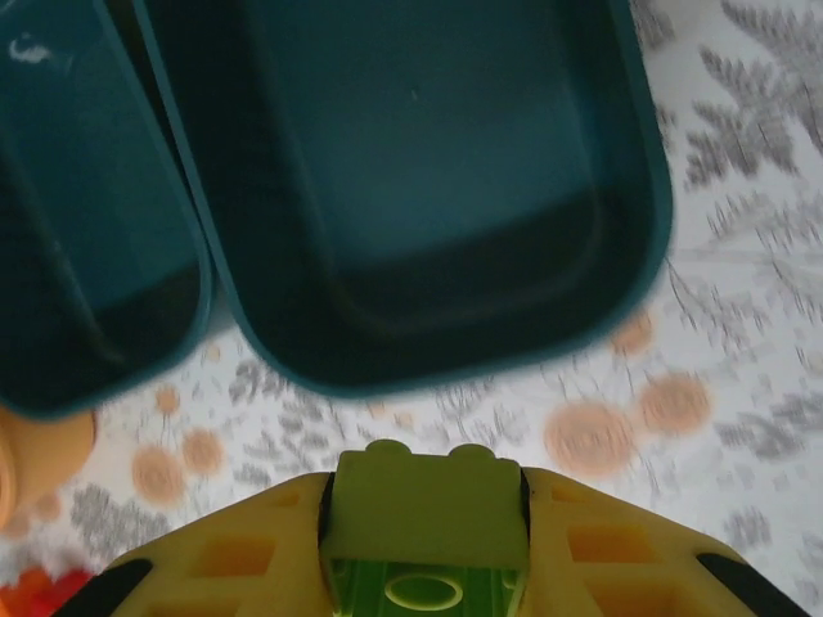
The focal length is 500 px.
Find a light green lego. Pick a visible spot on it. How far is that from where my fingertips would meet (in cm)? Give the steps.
Where the fingertips would meet: at (421, 499), depth ≈ 9.3 cm
Light green lego: at (427, 534), depth ≈ 7.3 cm
Forward = object depth - fingertip depth = 7.3 - 9.3 = -2.0 cm
Right of the fingertips ≈ 0.1 cm
Down from the fingertips ≈ -0.3 cm
Straight-line distance = √(forward² + right² + down²) = √((-2.0)² + 0.1² + (-0.3)²) = 2.0 cm
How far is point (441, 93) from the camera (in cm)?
22.5
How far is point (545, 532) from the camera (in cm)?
6.7
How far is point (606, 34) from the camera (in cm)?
15.9
